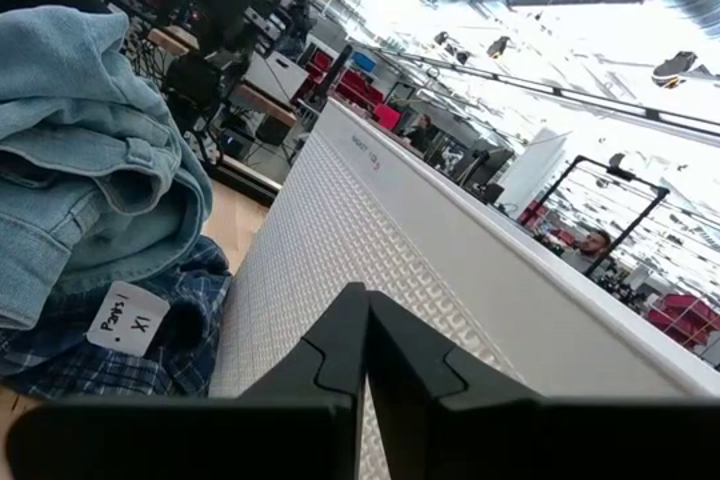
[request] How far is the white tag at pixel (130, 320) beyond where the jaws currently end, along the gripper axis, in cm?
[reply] 14.9 centimeters.
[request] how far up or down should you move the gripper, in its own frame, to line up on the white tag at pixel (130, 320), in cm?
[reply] Down by 9.2 centimeters.
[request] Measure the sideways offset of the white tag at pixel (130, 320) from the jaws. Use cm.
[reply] Left by 13.3 centimeters.
